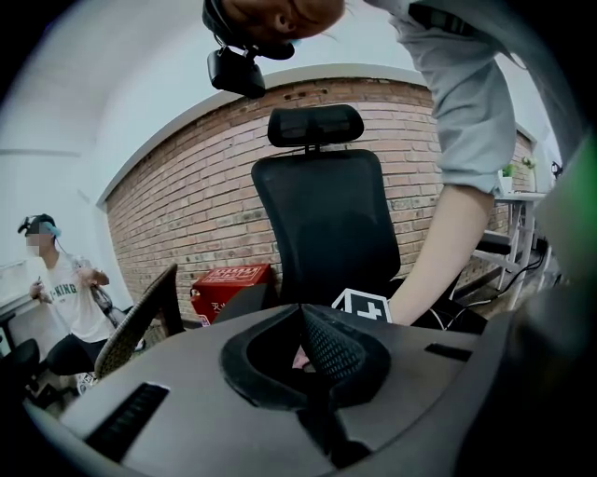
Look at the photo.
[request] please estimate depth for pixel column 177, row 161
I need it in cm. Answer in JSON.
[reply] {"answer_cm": 69.9}
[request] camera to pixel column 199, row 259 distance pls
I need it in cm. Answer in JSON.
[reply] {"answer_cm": 80.0}
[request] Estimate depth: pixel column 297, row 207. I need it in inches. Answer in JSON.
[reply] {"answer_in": 19.4}
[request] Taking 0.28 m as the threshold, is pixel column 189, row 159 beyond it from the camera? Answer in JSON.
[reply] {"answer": true}
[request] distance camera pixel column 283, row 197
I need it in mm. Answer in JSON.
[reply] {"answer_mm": 494}
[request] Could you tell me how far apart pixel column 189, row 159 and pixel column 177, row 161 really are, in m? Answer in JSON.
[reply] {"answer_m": 0.120}
